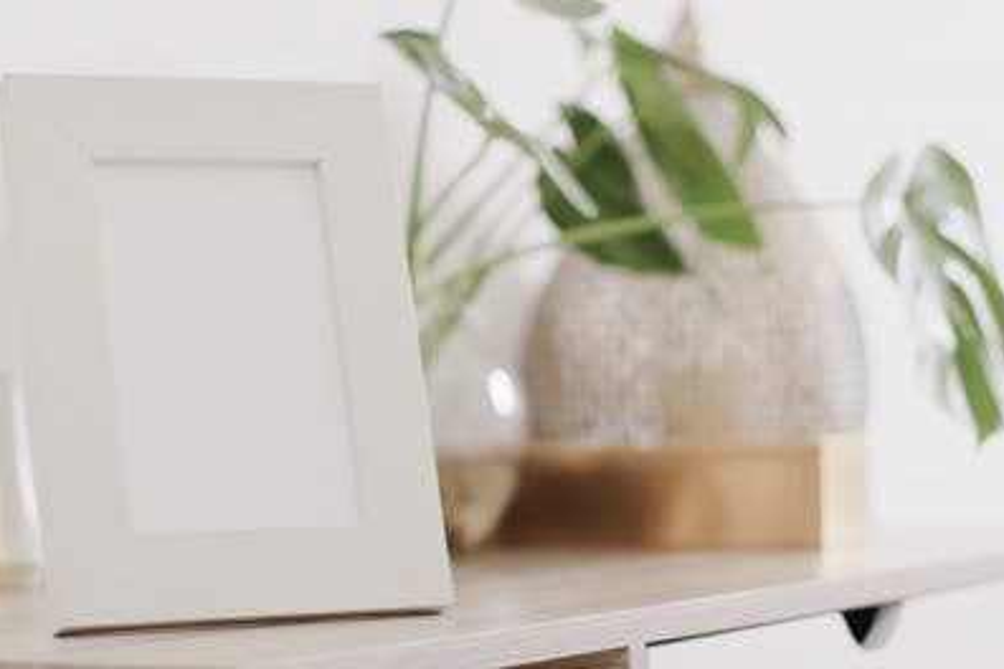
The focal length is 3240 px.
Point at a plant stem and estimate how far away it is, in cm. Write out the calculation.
Position in the image: (614, 231)
Edge pixels: (417, 292), (853, 206)
Apparent size = sqrt((853 - 417)^2 + (292 - 206)^2) = 444 px
Physical size ≈ 23.3 cm
Distance = focal length * physical size / apparent size = 3240 * 23.3 / 444 = 170.0 cm
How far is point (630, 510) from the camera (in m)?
1.76
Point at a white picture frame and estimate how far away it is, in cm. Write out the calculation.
Position in the image: (219, 350)
Edge pixels: (153, 82), (280, 614)
Apparent size = sqrt((280 - 153)^2 + (614 - 82)^2) = 547 px
Physical size ≈ 22.3 cm
Distance = focal length * physical size / apparent size = 3240 * 22.3 / 547 = 132.1 cm
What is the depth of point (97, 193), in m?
1.32
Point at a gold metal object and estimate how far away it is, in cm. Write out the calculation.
Position in the image: (693, 497)
Edge pixels: (510, 508), (865, 492)
Apparent size = sqrt((865 - 510)^2 + (508 - 492)^2) = 355 px
Physical size ≈ 19.0 cm
Distance = focal length * physical size / apparent size = 3240 * 19.0 / 355 = 173.4 cm
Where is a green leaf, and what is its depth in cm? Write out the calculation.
Position in the image: (944, 274)
Edge pixels: (896, 158), (997, 429)
Apparent size = sqrt((997 - 896)^2 + (429 - 158)^2) = 289 px
Physical size ≈ 14.4 cm
Distance = focal length * physical size / apparent size = 3240 * 14.4 / 289 = 161.4 cm
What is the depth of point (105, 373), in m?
1.29
